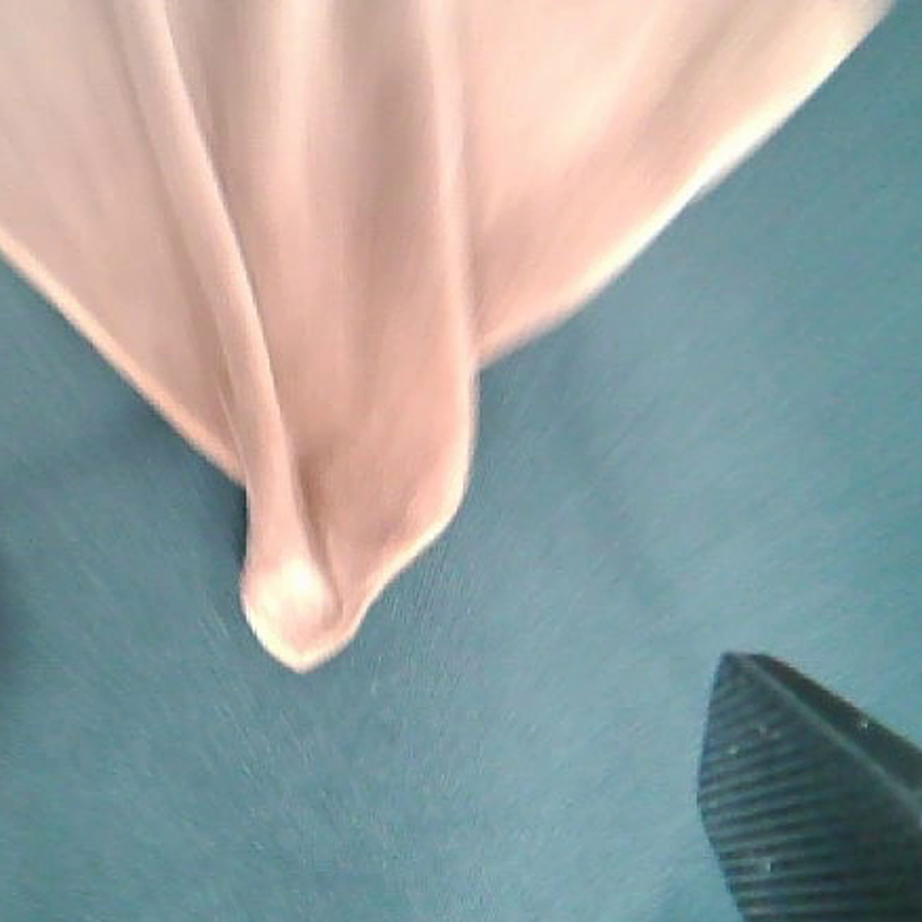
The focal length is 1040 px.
gripper line-up move for the brown towel located at (299, 209) ... Left by 12 millimeters; up by 24 millimeters.
